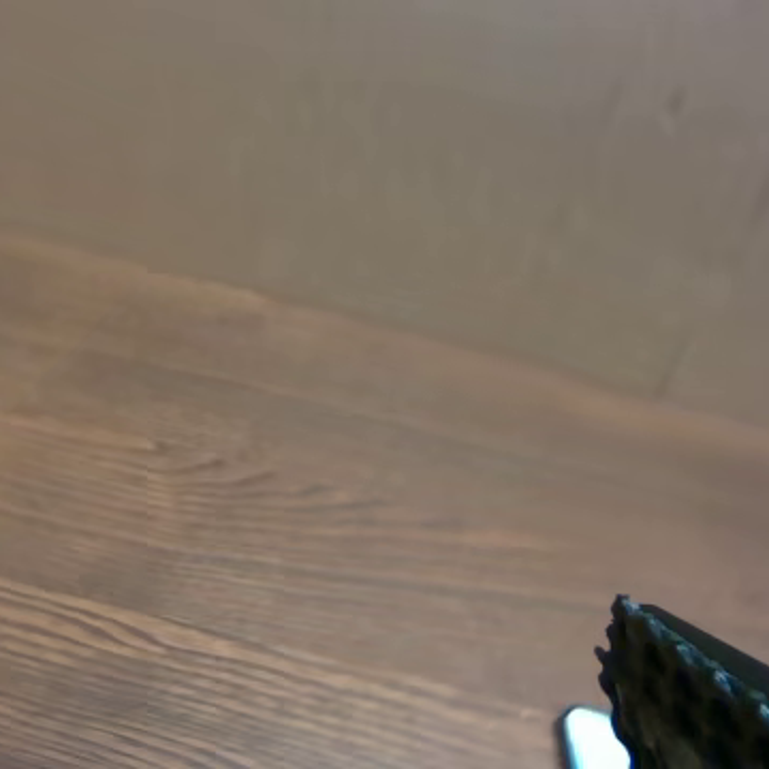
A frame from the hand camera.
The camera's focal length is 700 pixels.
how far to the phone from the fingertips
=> The phone is 25.7cm away.
